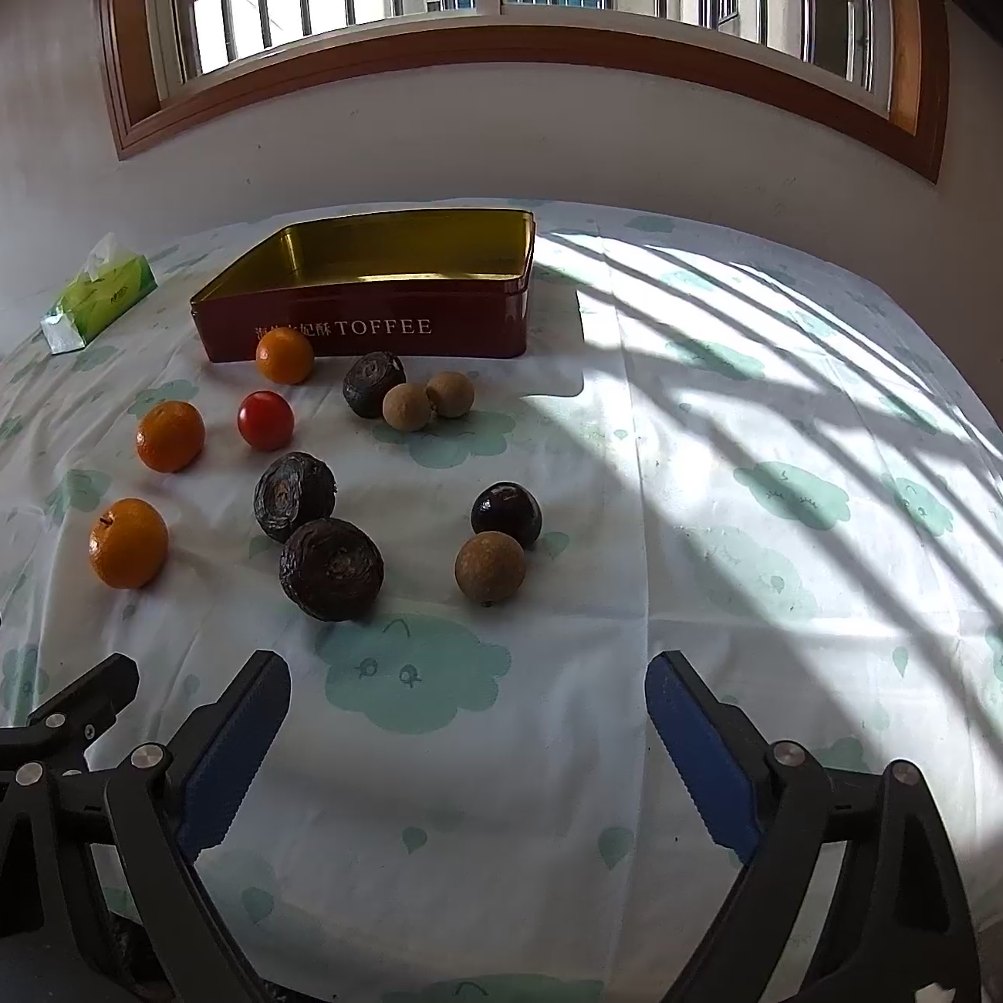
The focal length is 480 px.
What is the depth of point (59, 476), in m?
0.235
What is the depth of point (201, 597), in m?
0.176
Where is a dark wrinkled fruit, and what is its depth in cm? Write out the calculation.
Pixel: (331, 572)
Edge pixels: (283, 546), (377, 593)
Span in the image = sqrt((377 - 283)^2 + (593 - 546)^2) = 105 px
Actual span: about 3.7 cm
Depth = focal length * actual span / span in the image = 480 * 3.7 / 105 = 16.9 cm
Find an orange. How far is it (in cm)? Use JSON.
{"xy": [130, 541], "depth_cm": 16.6}
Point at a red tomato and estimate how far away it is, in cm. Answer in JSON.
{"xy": [267, 419], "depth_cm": 21.7}
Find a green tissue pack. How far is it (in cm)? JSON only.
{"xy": [116, 276], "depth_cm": 38.3}
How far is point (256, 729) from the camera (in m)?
0.088
